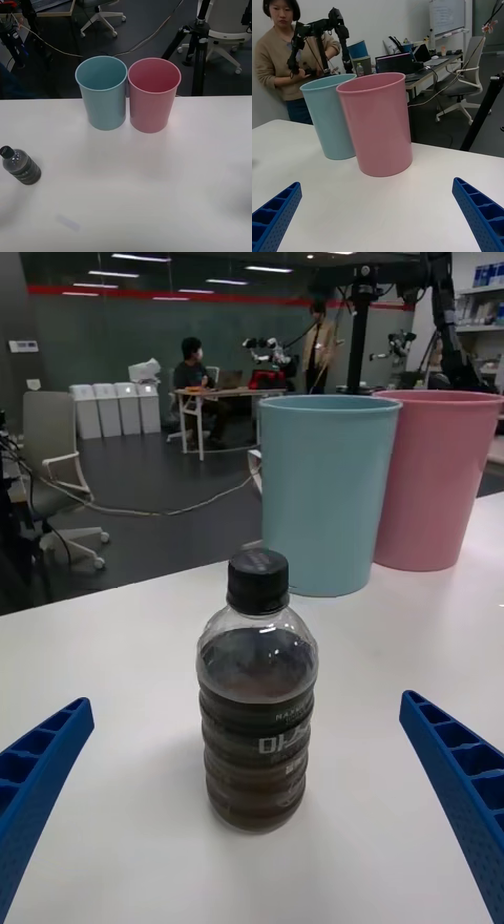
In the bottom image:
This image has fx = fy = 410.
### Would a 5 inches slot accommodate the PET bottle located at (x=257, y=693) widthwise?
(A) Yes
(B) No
(A) Yes

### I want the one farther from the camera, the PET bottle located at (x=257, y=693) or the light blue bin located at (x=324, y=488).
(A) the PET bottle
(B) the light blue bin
(B) the light blue bin

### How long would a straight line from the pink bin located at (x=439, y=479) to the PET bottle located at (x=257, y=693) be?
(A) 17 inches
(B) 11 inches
(A) 17 inches

